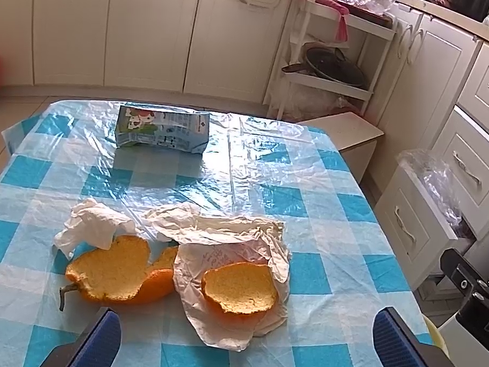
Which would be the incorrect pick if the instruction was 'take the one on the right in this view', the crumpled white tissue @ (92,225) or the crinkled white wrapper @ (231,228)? the crumpled white tissue
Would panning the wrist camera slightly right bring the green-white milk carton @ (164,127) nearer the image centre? no
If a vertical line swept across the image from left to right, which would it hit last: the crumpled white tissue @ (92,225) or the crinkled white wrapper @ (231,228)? the crinkled white wrapper
